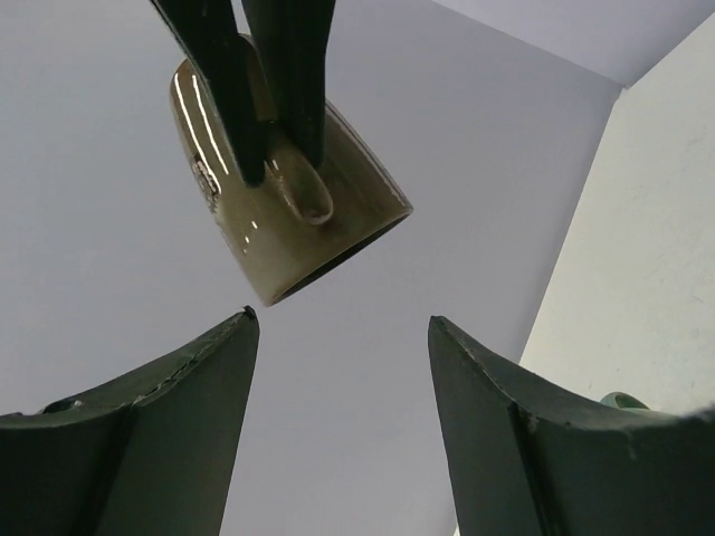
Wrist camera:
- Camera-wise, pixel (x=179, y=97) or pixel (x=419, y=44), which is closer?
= pixel (x=179, y=97)
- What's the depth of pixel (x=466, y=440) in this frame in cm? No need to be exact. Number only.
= 10
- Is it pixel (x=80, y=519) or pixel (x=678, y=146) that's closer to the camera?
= pixel (x=80, y=519)
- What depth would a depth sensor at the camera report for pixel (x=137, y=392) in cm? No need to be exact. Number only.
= 8
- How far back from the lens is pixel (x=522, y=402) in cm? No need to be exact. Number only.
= 8
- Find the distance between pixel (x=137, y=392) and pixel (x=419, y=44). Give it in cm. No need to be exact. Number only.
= 84
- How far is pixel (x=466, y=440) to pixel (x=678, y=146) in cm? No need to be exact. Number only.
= 58
